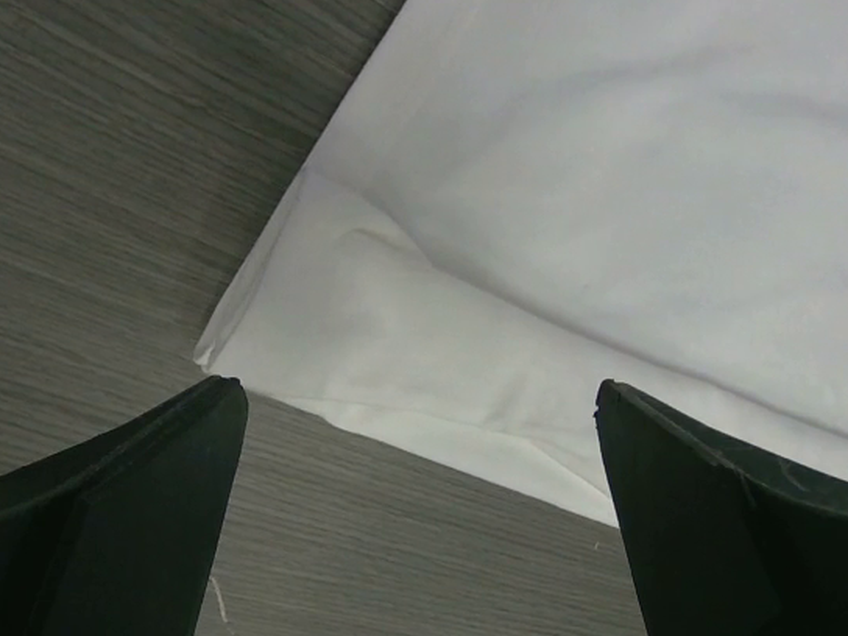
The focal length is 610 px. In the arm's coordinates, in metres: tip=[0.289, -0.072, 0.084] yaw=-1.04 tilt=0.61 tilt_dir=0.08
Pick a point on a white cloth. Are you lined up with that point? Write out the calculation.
White cloth: at (635, 162)
Spot straight below the gripper: (362, 307)
Offset right in the image: about 0.100 m
Offset up in the image: about 0.047 m
Image right, in the arm's axes = (cos(yaw), sin(yaw)) = (cos(-1.04), sin(-1.04)) = (0.506, -0.862)
Image up, in the arm's axes = (-sin(yaw), cos(yaw)) = (0.862, 0.506)
Move = offset right * image right + offset up * image up = 0.100 * (0.506, -0.862) + 0.047 * (0.862, 0.506) = (0.091, -0.062) m
Goal = tip + move = (0.289, -0.072) + (0.091, -0.062) = (0.380, -0.134) m
Distance to move = sqrt(0.091^2 + (-0.062)^2) = 0.110 m
Lined up (within 0.02 m)? 0.110 >= 0.02, so no
